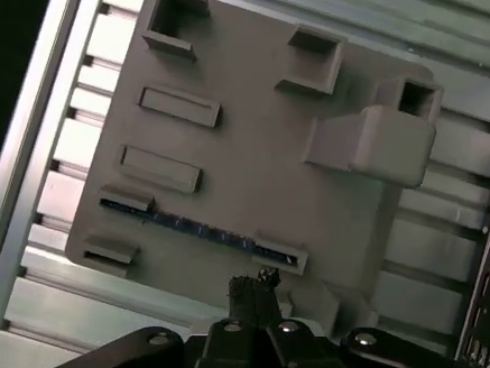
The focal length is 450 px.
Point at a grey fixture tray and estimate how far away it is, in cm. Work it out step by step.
Location: (264, 140)
Opposite edges: (107, 117), (391, 208)
Span in the image = sqrt((391 - 107)^2 + (208 - 117)^2) = 298 px
Physical span: about 21.3 cm
Distance from the camera = focal length * physical span / span in the image = 450 * 21.3 / 298 = 32.2 cm
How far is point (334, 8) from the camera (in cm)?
32.8
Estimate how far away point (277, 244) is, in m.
0.293
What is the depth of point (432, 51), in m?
0.329
